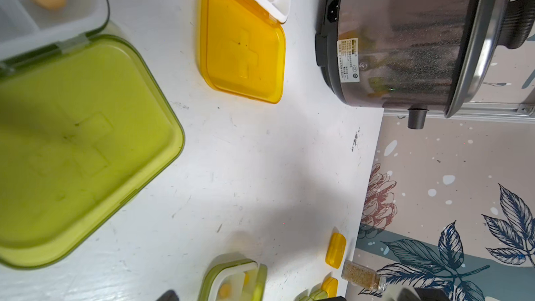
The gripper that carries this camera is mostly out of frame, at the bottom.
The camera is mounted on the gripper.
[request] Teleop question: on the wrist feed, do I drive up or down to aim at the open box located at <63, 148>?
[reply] up
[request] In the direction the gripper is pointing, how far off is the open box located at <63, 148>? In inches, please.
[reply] 1.6 inches
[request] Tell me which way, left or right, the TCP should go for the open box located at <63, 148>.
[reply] left
